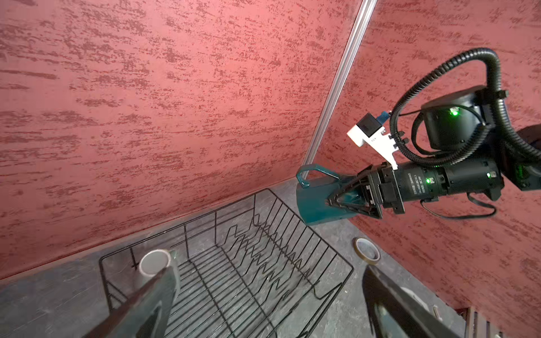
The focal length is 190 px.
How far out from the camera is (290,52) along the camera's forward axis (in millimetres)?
560

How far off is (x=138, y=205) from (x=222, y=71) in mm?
396

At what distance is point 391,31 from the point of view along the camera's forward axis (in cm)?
63.8

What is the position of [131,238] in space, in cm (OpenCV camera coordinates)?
(-37.2, 17.9, 51.5)

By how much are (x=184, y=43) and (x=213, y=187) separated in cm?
40.4

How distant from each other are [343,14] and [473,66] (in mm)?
395

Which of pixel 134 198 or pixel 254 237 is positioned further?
pixel 254 237

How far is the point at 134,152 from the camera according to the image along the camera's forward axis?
1.414 ft

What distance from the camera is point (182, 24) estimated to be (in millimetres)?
361

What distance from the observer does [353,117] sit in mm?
781

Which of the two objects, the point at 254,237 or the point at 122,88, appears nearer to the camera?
the point at 122,88

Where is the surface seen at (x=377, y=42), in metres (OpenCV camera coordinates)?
(0.387, -0.416, 0.675)

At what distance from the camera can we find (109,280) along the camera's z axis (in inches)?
16.89

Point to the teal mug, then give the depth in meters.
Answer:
[310, 205], 0.342 meters

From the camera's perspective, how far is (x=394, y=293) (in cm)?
7.3

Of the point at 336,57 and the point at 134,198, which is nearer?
the point at 134,198

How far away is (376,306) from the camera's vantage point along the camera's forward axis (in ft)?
0.274

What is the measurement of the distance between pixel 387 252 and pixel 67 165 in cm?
101.8
